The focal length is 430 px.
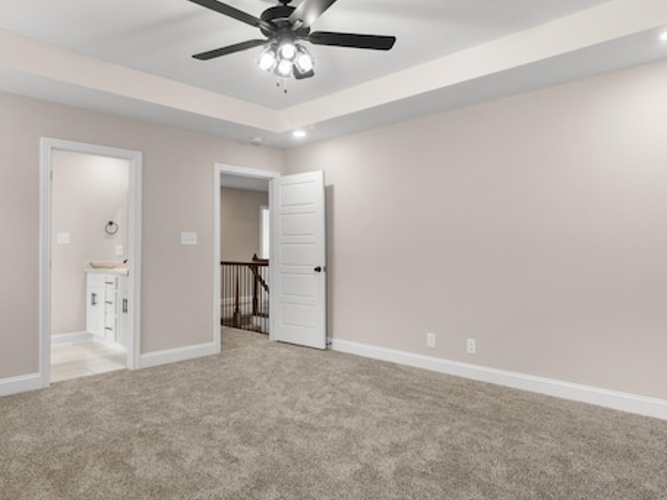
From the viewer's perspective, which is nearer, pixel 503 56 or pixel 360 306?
pixel 503 56

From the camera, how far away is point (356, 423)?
2.88m

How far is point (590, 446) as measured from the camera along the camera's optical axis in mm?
2598

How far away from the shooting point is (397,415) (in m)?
3.02

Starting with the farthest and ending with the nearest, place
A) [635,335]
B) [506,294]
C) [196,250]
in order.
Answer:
[196,250]
[506,294]
[635,335]

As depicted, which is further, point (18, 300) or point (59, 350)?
point (59, 350)

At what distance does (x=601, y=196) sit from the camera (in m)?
3.37

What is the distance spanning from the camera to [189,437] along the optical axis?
102 inches

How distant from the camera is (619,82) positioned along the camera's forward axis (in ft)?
10.9

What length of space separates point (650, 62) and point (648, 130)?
482 mm

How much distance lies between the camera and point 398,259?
4.51 meters

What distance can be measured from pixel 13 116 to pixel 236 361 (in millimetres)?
2980

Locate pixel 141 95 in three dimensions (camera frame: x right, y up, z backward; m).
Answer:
(-1.71, 1.36, -3.73)

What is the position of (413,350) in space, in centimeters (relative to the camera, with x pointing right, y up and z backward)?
(80, -103, -437)

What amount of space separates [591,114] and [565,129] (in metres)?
0.19

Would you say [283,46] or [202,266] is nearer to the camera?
[283,46]

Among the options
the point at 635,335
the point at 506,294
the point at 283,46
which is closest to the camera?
the point at 283,46

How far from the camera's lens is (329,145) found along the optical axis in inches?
204

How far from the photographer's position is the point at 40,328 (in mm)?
3508

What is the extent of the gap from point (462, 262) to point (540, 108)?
1.43 m

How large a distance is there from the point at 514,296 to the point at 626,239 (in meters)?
0.91

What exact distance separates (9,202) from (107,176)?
95.6 inches

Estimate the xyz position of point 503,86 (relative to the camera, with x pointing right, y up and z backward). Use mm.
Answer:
(1375, 1322, -3611)
